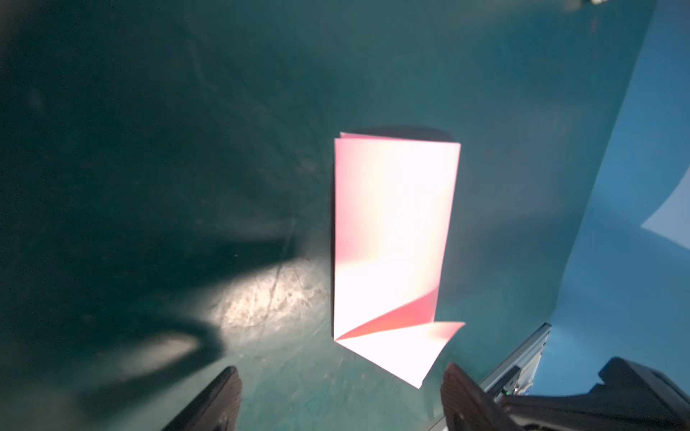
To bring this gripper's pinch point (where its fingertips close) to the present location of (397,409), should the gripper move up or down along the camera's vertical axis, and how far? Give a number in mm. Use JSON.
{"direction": "down", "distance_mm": 103}

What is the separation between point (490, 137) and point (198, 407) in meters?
0.23

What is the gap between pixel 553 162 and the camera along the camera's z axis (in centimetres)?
29.4

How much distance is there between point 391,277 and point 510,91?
0.17 m

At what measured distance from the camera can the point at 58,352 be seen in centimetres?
7.3

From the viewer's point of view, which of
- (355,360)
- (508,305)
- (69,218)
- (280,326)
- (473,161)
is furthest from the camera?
(508,305)

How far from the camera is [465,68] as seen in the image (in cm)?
15.1

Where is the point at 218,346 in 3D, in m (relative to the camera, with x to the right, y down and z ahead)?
(-0.052, 0.047, 0.102)

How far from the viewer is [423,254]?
175mm

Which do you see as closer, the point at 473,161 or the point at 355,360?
the point at 355,360

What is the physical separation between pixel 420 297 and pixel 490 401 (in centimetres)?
12.0

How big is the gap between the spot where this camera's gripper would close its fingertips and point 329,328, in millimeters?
45

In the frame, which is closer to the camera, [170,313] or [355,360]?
[170,313]

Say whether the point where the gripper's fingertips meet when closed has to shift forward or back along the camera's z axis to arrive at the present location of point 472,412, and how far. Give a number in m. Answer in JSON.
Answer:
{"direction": "back", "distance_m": 0.023}

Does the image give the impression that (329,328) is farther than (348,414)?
No

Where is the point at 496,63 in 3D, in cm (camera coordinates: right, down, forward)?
(10.9, -10.8, 17.0)

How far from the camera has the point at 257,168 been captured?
0.09 meters

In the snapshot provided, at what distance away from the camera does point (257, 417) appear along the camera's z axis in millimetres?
124

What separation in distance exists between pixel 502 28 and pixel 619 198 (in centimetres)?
51.5

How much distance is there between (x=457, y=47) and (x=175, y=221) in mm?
168

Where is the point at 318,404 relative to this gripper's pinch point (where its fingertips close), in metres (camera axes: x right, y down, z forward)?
(-0.014, 0.052, 0.056)

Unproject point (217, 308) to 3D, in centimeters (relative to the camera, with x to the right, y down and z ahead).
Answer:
(-5.0, 3.1, 9.7)

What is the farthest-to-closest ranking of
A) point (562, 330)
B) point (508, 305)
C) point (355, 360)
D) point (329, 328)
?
point (562, 330), point (508, 305), point (355, 360), point (329, 328)

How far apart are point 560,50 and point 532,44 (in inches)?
2.53

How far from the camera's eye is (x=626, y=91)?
0.42 metres

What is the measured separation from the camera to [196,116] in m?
0.08

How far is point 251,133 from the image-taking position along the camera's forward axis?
88mm
